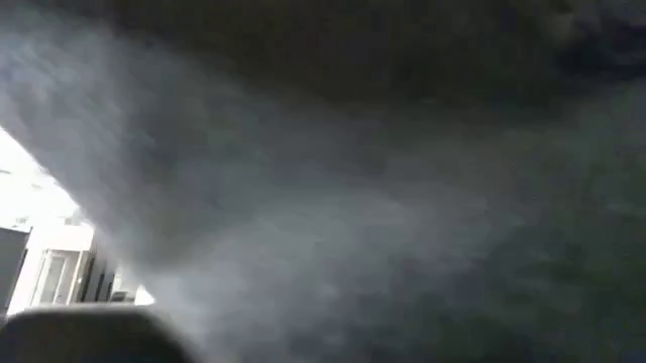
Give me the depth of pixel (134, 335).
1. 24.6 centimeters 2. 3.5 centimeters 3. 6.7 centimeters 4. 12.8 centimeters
2

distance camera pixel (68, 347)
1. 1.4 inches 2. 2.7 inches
1

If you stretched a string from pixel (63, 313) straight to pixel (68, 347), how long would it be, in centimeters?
0.4 centimeters

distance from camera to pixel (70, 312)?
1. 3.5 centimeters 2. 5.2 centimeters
1

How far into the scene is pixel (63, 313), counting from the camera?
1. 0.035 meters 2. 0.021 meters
1

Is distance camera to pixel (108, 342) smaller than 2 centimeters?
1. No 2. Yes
1

